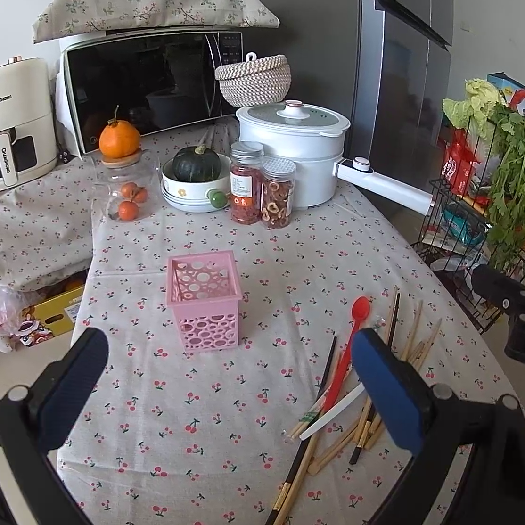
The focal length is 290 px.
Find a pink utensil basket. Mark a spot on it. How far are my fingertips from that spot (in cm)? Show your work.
Where the fingertips would meet: at (227, 324), depth ≈ 13.1 cm
Pink utensil basket: at (203, 283), depth ≈ 36.3 cm
Forward = object depth - fingertip depth = 36.3 - 13.1 = 23.2 cm
Right of the fingertips ≈ -3.1 cm
Down from the fingertips ≈ 0.8 cm
Distance = √(forward² + right² + down²) = √(23.2² + (-3.1)² + 0.8²) = 23.4 cm
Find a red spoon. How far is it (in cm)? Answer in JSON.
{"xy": [360, 310], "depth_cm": 37.7}
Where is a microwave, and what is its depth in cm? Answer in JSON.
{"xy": [156, 74], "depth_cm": 56.3}
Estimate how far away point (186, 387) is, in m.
0.307
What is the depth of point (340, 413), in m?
0.271
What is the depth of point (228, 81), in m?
0.550
